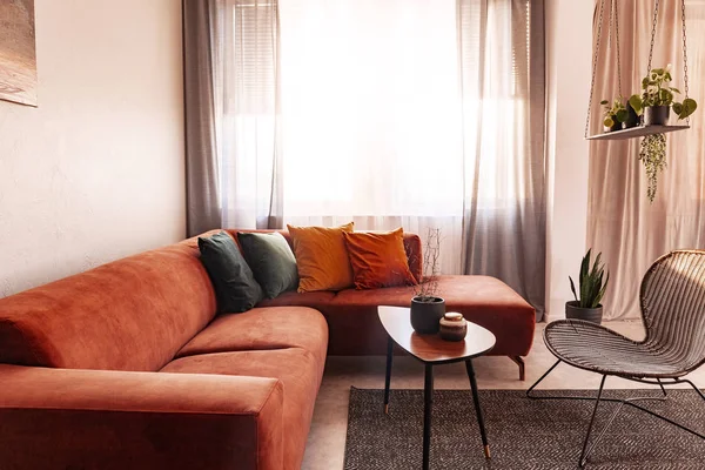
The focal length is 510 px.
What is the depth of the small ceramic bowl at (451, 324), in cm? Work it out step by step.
Edges: (452, 311), (452, 341)
Real span ≈ 11.6 cm
Apparent span = 341 - 311 = 30 px
Distance = focal length * real span / apparent span = 510 * 11.6 / 30 = 197.2 cm
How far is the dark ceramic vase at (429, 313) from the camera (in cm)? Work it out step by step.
Edges: (427, 296), (427, 334)
Real span ≈ 15.8 cm
Apparent span = 334 - 296 = 38 px
Distance = focal length * real span / apparent span = 510 * 15.8 / 38 = 212.1 cm
